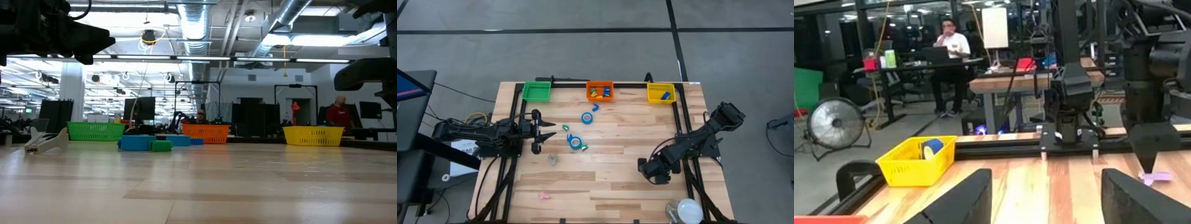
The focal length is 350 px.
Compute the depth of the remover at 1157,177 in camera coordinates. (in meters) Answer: 0.57 m.
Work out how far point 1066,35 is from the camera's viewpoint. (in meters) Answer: 0.68 m.
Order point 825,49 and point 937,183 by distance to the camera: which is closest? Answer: Point 937,183.
